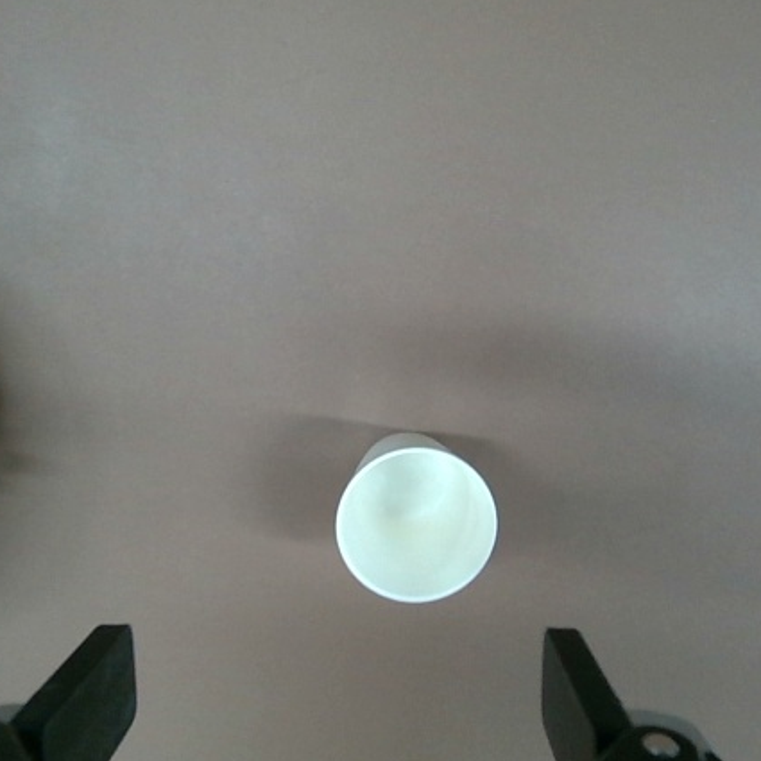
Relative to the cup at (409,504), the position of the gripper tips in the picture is lower.
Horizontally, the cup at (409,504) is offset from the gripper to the right.
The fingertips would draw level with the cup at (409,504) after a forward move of 249 millimeters.
